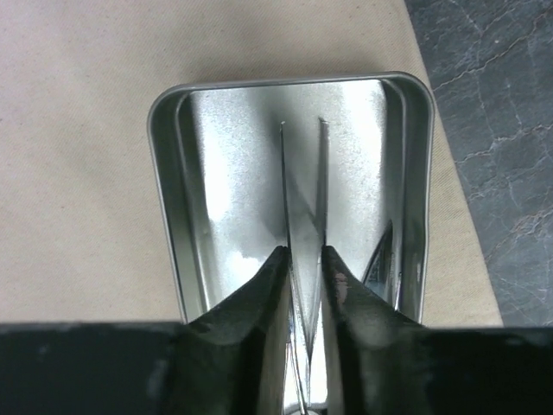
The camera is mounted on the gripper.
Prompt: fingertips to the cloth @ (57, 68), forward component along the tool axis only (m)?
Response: Roughly 0.040 meters.

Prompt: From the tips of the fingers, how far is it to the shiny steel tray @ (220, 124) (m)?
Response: Roughly 0.060 meters.

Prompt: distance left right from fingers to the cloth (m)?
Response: Left 0.086 meters.

